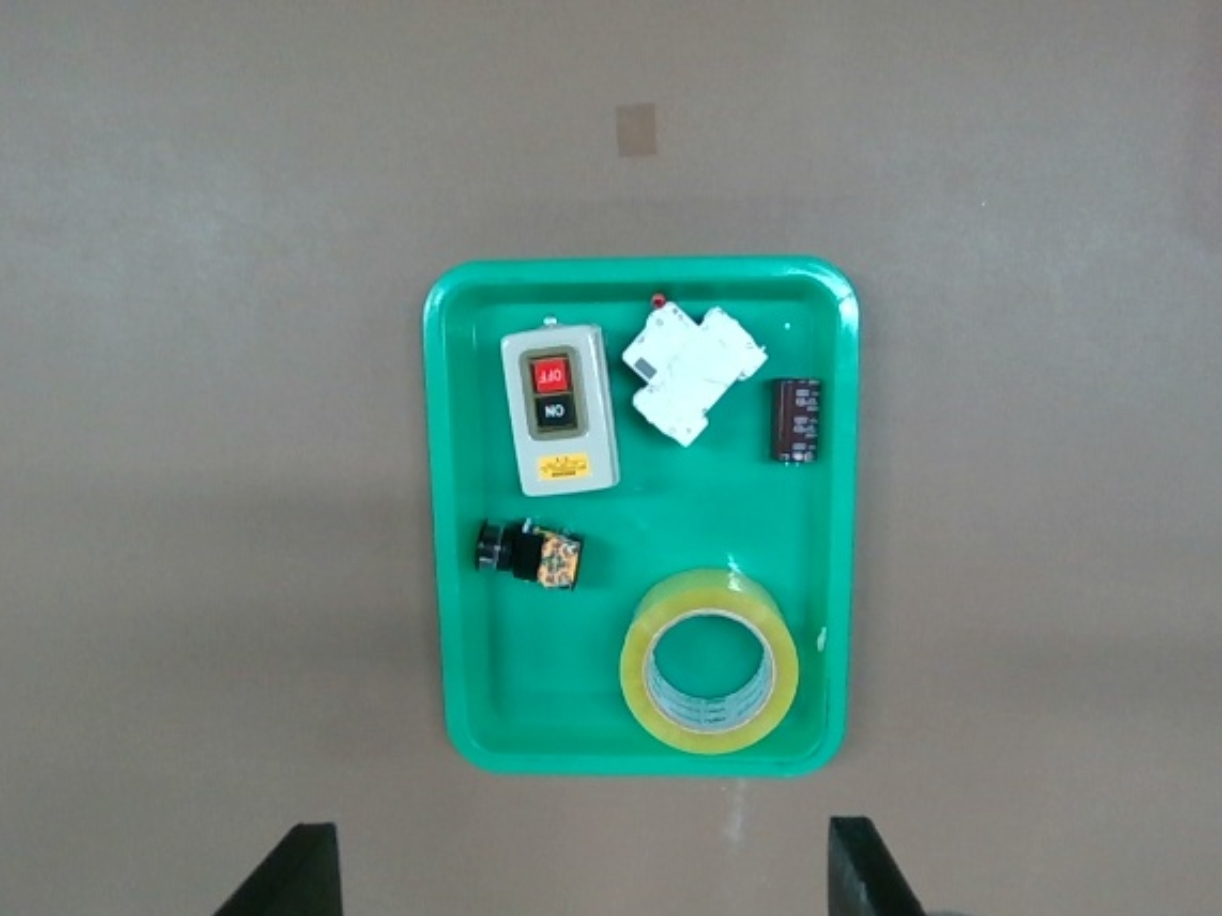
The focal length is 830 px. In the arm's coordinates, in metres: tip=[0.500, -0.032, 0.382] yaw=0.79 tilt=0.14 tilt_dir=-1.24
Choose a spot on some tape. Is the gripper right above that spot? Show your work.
Tape: at (715, 726)
Where the gripper would land: (660, 493)
Offset right in the image ≈ 0.035 m
Offset up in the image ≈ -0.144 m
Image right, in the arm's axes = (cos(yaw), sin(yaw)) = (cos(0.79), sin(0.79)) = (0.704, 0.710)
Image up, in the arm's axes = (-sin(yaw), cos(yaw)) = (-0.710, 0.704)
Move = offset right × image right + offset up × image up = 0.035 × (0.704, 0.710) + (-0.144) × (-0.710, 0.704) = (0.127, -0.077) m
Goal = tip + move = (0.500, -0.032) + (0.127, -0.077) = (0.627, -0.109) m
Distance to move = √(0.127² + (-0.077)²) = 0.149 m
Lined up (within 0.02 m)? 0.149 ≥ 0.02, so no
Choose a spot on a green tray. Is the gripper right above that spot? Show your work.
Green tray: at (531, 653)
Where the gripper would land: (660, 493)
Offset right in the image ≈ -0.089 m
Offset up in the image ≈ -0.111 m
Image right, in the arm's axes = (cos(yaw), sin(yaw)) = (cos(0.79), sin(0.79)) = (0.704, 0.710)
Image up, in the arm's axes = (-sin(yaw), cos(yaw)) = (-0.710, 0.704)
Move = offset right × image right + offset up × image up = -0.089 × (0.704, 0.710) + (-0.111) × (-0.710, 0.704) = (0.016, -0.141) m
Goal = tip + move = (0.500, -0.032) + (0.016, -0.141) = (0.516, -0.173) m
Distance to move = √(0.016² + (-0.141)²) = 0.142 m
Lined up (within 0.02 m)? 0.142 ≥ 0.02, so no
